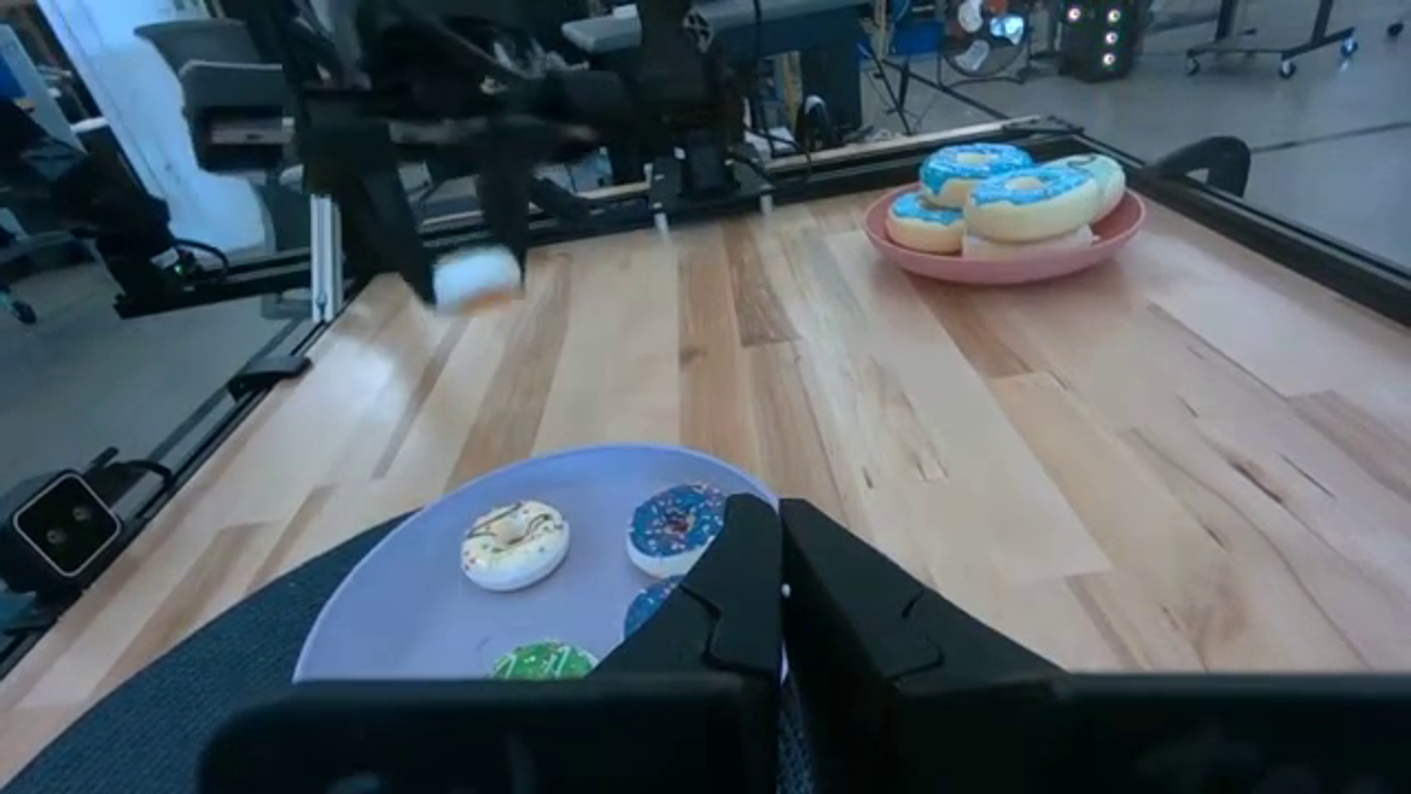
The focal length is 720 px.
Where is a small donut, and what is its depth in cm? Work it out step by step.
Pixel: (1037, 201)
Edge pixels: (966, 218), (1096, 192)
Span in pixels = √((1096 − 966)² + (218 − 192)²) = 133 px
Real span ≈ 8.2 cm
Distance = focal length × real span / span in pixels = 720 × 8.2 / 133 = 44.4 cm
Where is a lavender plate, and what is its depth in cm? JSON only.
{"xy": [408, 625], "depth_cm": 29.5}
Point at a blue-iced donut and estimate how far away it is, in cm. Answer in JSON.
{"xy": [677, 519], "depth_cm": 30.7}
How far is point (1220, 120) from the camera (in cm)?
300.4
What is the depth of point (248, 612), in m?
0.330
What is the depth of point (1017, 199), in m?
0.451
